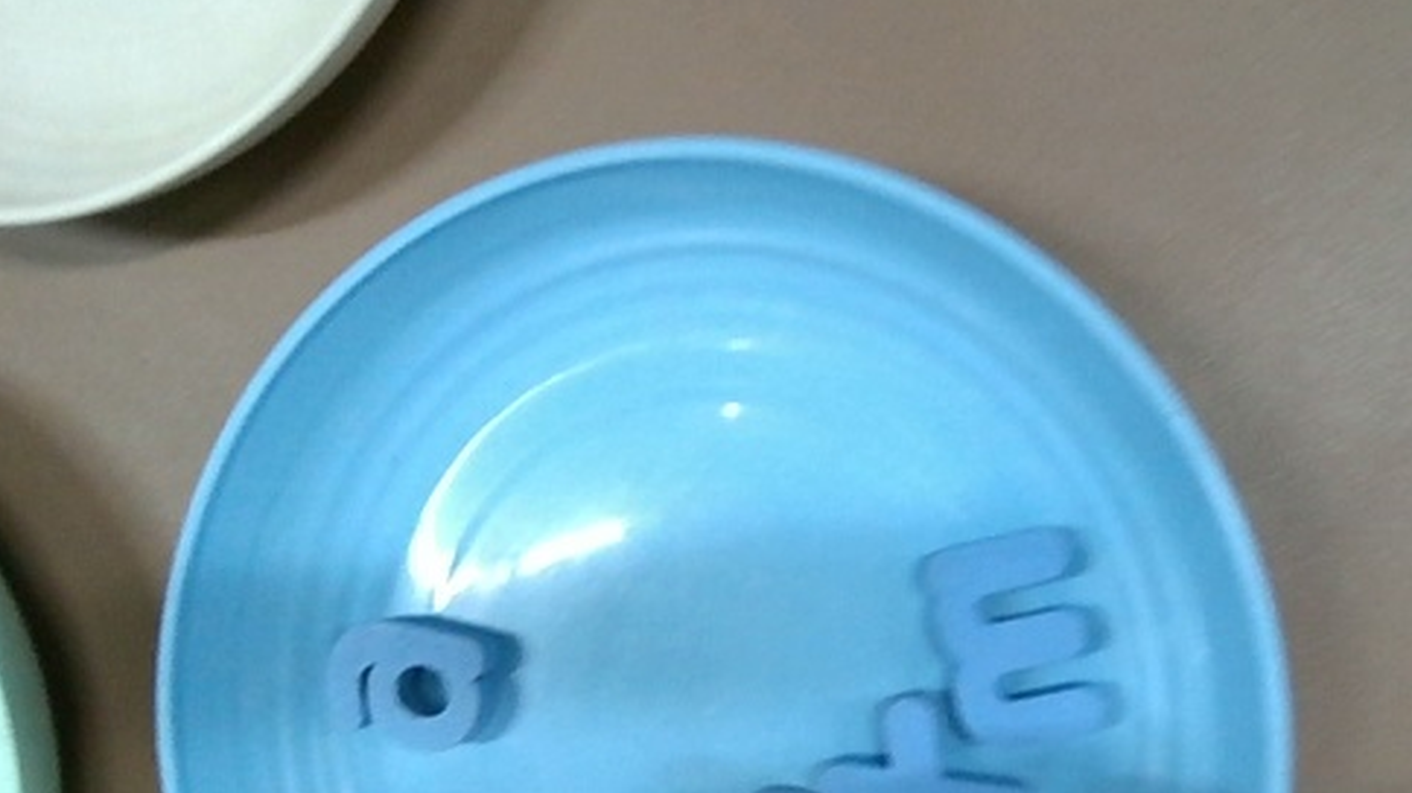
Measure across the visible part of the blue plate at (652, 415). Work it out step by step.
True size ≈ 19.3 cm
Opposite edges: (170, 602), (1264, 579)
Apparent size = √((1264 - 170)² + (602 - 579)²) = 1094 px
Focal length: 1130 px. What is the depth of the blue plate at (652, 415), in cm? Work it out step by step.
Distance from the camera = focal length × true size / apparent size = 1130 × 19.3 / 1094 = 19.9 cm
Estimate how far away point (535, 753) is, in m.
0.22
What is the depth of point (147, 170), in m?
0.21
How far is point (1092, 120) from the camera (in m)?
0.20
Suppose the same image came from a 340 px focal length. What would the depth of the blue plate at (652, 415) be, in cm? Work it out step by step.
Distance from the camera = focal length × true size / apparent size = 340 × 19.3 / 1094 = 6.0 cm
